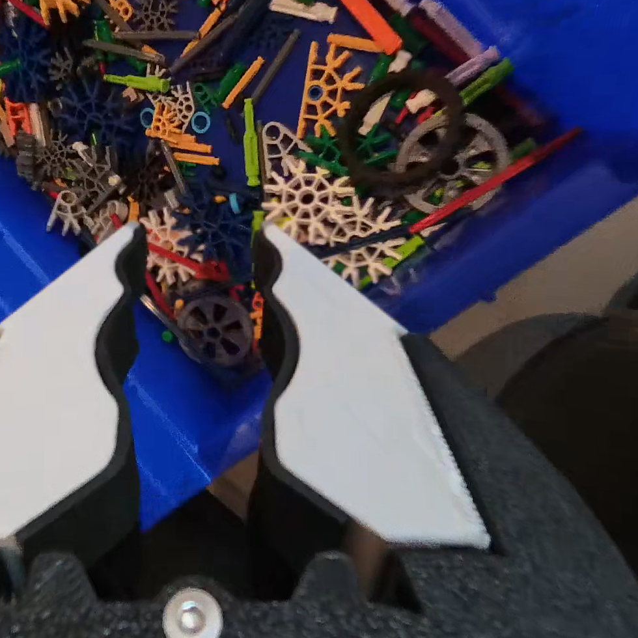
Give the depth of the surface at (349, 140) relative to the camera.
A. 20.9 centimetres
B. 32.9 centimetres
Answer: A
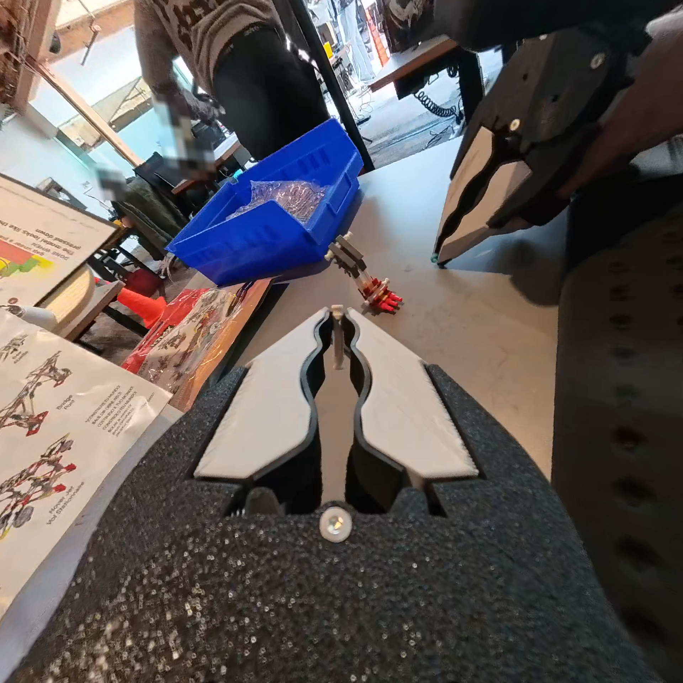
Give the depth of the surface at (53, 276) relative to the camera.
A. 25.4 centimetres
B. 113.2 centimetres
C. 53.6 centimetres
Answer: A
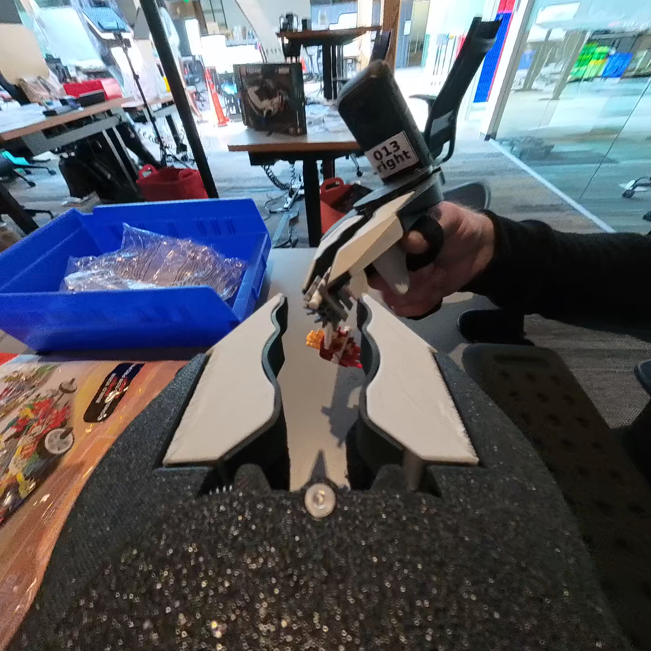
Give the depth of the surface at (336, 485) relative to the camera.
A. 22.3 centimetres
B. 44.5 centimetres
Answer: A
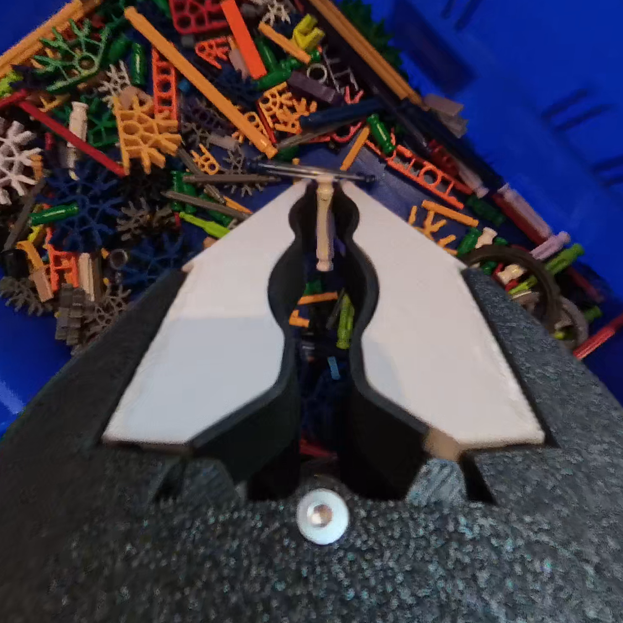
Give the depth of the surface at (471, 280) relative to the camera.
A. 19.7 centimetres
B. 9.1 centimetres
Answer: B
